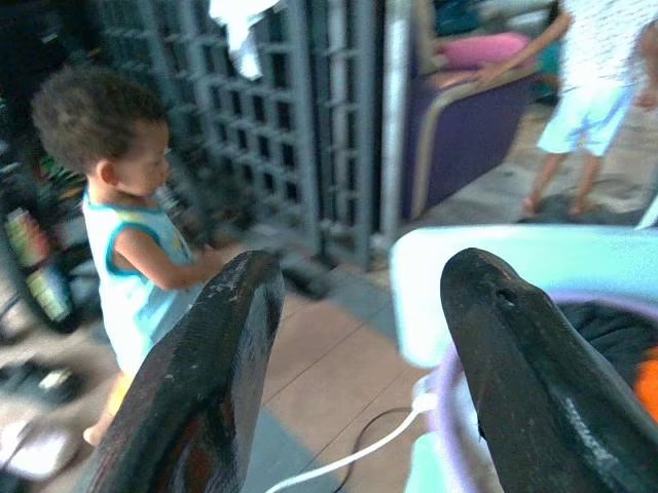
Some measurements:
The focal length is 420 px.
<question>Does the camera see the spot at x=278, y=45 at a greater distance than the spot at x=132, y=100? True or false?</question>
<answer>true</answer>
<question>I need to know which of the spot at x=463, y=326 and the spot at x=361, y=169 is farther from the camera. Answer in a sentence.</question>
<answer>The spot at x=361, y=169 is further away.</answer>
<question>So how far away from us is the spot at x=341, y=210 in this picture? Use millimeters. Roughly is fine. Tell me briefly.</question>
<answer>Looks like 1314 millimeters.</answer>
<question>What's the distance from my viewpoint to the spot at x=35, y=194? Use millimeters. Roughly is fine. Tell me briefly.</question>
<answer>Roughly 1187 millimeters.</answer>
